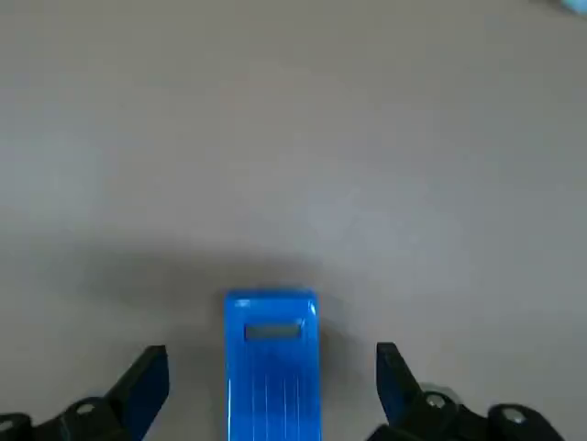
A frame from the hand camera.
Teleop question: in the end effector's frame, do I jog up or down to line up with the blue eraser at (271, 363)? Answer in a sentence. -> In the gripper frame, pointing straight at the blue eraser at (271, 363) requires the gripper to move down.
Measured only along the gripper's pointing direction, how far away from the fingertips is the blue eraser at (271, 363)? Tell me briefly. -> 2.9 centimeters more.
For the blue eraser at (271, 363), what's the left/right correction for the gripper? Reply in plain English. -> 0.4 centimeters left to line up with the blue eraser at (271, 363).
